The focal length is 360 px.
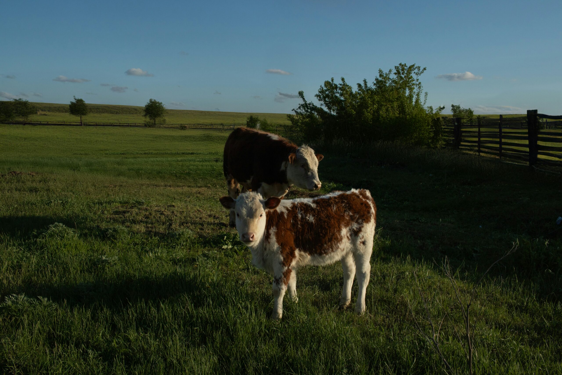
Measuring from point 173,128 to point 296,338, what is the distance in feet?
265

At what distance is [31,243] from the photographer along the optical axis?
6.23 metres

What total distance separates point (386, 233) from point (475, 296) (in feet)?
11.2

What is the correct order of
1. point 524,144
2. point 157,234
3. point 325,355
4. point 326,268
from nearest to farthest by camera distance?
1. point 325,355
2. point 326,268
3. point 157,234
4. point 524,144

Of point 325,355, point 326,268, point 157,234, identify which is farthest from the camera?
point 157,234

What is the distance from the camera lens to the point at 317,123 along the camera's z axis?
26.0 m

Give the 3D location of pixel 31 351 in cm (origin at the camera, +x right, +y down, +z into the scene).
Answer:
(-229, 151, 331)

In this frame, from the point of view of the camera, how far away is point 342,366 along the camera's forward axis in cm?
316

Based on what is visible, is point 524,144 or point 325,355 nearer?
point 325,355

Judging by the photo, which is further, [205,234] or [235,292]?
[205,234]

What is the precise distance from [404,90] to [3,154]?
32.2m

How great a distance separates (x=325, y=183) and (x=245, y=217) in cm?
1120

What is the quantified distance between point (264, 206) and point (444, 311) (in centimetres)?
252

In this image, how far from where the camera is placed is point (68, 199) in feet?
33.8

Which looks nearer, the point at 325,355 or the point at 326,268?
the point at 325,355

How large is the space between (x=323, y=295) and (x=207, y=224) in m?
4.15

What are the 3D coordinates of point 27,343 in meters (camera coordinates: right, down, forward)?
(-2.41, 1.48, 3.42)

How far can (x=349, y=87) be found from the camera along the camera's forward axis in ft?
83.6

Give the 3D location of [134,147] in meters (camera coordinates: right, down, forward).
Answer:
(-16.51, -4.52, 40.56)

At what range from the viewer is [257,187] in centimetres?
796

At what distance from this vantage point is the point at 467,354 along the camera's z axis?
10.3 feet

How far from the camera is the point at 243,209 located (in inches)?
160

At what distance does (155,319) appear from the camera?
12.8 ft
